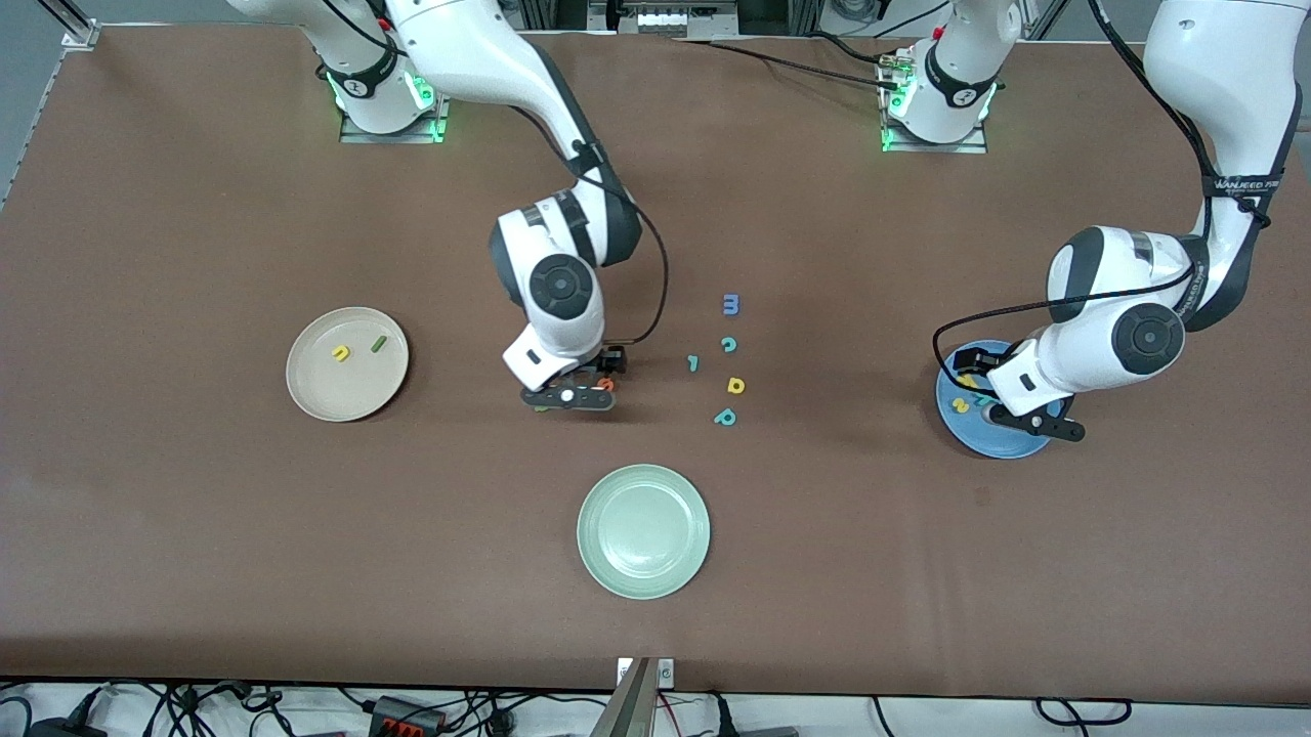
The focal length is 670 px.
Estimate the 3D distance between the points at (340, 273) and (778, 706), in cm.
100.4
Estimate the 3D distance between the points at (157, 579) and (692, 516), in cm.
81.4
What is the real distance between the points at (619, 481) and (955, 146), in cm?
88.9
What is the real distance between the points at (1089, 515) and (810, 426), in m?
0.444
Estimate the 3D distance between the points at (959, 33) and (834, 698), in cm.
103.7
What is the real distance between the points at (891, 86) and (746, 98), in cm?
28.0
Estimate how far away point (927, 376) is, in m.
1.113
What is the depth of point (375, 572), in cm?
100.9
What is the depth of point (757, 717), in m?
0.953
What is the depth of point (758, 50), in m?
1.319
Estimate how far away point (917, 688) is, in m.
0.956
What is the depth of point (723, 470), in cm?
106.2
